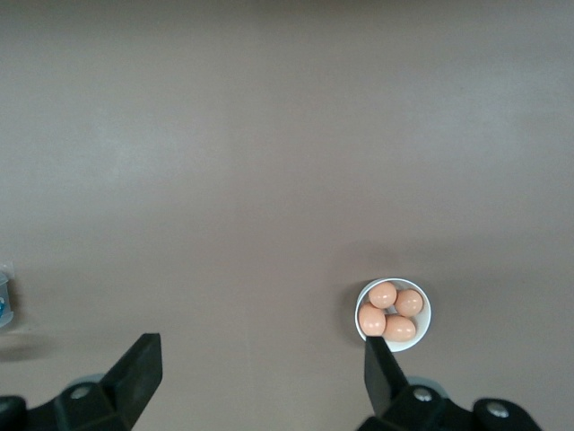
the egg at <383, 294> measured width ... 0.044 m
